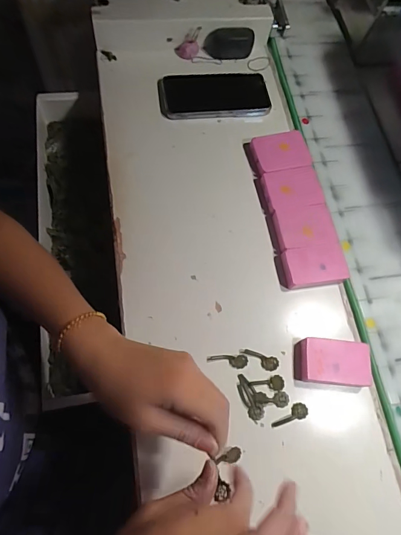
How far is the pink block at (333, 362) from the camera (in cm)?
39.2
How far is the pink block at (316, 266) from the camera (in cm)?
42.9
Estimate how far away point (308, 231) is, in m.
0.436
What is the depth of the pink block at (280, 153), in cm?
49.1
